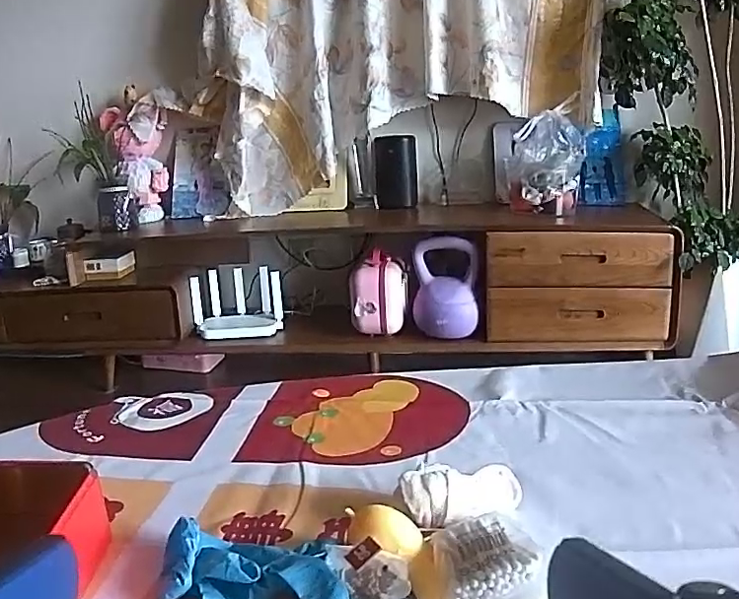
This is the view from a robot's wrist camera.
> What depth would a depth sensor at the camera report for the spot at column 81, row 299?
202 centimeters
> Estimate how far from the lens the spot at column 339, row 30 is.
199 centimeters
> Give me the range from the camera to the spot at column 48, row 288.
201 centimeters
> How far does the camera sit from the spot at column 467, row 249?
192 centimeters
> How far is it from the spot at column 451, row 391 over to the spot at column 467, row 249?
117 centimeters
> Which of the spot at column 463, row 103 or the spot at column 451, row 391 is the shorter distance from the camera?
The spot at column 451, row 391
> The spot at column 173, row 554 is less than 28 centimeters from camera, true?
Nope
